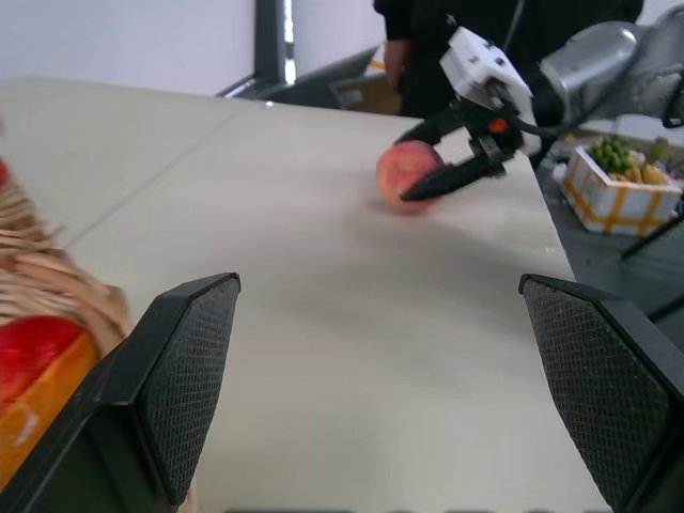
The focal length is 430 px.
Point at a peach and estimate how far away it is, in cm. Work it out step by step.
Location: (406, 172)
Edge pixels: (398, 209), (414, 142)
Span in pixels = √((414 − 398)² + (209 − 142)²) = 69 px
Real span ≈ 5.9 cm
Depth = focal length × real span / span in pixels = 430 × 5.9 / 69 = 36.8 cm
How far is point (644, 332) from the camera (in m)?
0.067
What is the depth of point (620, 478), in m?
0.067
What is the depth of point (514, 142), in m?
0.315
